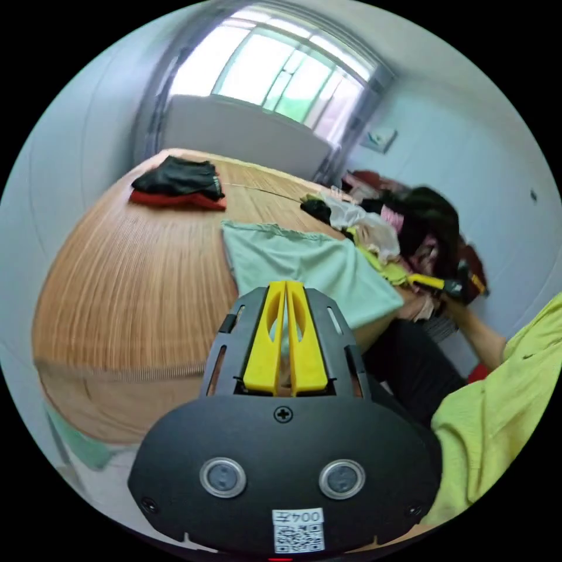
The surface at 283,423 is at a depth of 43 mm.
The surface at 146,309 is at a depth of 186 mm.
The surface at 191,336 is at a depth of 196 mm.
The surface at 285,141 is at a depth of 1577 mm.
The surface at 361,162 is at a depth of 1751 mm.
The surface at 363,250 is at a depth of 663 mm.
